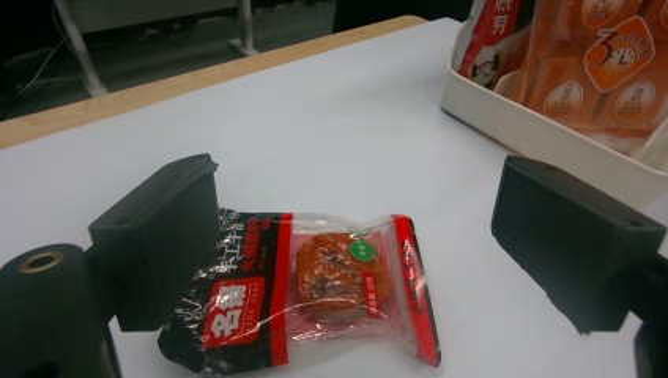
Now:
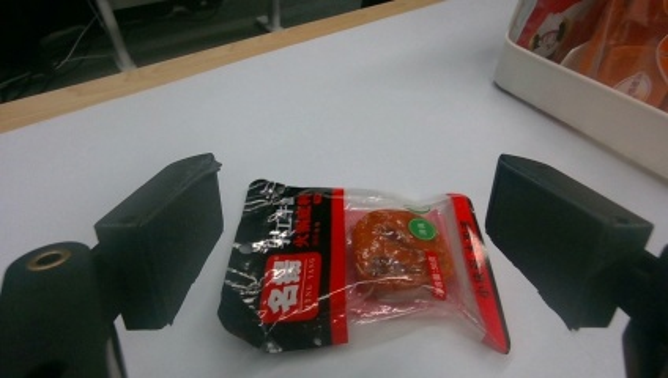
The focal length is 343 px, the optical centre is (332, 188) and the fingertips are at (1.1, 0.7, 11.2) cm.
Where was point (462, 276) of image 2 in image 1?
[399, 294]
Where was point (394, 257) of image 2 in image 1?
[334, 279]
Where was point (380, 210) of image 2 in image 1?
[324, 233]
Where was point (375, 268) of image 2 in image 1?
[315, 290]
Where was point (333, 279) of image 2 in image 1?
[274, 302]
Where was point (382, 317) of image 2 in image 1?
[321, 337]
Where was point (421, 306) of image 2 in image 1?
[359, 324]
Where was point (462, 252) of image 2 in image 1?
[401, 271]
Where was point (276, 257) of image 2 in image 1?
[222, 283]
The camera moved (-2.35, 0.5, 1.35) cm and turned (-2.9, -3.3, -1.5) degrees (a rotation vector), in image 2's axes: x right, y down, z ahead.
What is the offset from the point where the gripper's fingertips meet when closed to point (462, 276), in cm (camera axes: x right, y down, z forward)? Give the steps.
Match in image 1: (399, 294)
Lens distortion: small
Corrected for the turn = (399, 294) rotated by (2.9, 3.3, 1.5) degrees = (416, 278)
Shift in x = 416 − 462 = -46 px
Pixels from centre = 416 − 332 = 84 px
Depth = (focal length × move right − pixels from centre × move ahead) ÷ shift = (343 × (-2.35) − 84 × 1.35) ÷ (-46) = (-806.05 − 113.4) ÷ (-46) = -919.45 ÷ (-46) = 20.0 cm
Right of the camera = (x − centre x) × depth ÷ focal length = (462 − 332) × 20.0 ÷ 343 = 7.6 cm
Down from the camera = (y − centre y) × depth ÷ focal length = (276 − 188) × 20.0 ÷ 343 = 5.1 cm
Offset = (right, down, depth) − fingertips = (7.6, 5.1, 20.0) − (1.1, 0.7, 11.2) = (6.5, 4.4, 8.8) cm
Between the fingers? no
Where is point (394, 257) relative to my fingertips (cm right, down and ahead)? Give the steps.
Match in image 1: (334, 279)
Lens distortion: small
Corrected for the turn = (334, 279) rotated by (2.9, 3.3, 1.5) degrees = (352, 261)
Shift in x = 352 − 394 = -42 px
Pixels from centre = 352 − 332 = 20 px
Depth = (focal length × move right − pixels from centre × move ahead) ÷ shift = (343 × (-2.35) − 20 × 1.35) ÷ (-42) = (-806.05 − 27) ÷ (-42) = -833.05 ÷ (-42) = 19.8 cm
Right of the camera = (x − centre x) × depth ÷ focal length = (394 − 332) × 19.8 ÷ 343 = 3.6 cm
Down from the camera = (y − centre y) × depth ÷ focal length = (257 − 188) × 19.8 ÷ 343 = 4.0 cm
Offset = (right, down, depth) − fingertips = (3.6, 4.0, 19.8) − (1.1, 0.7, 11.2) = (2.5, 3.3, 8.6) cm
Between the fingers? no
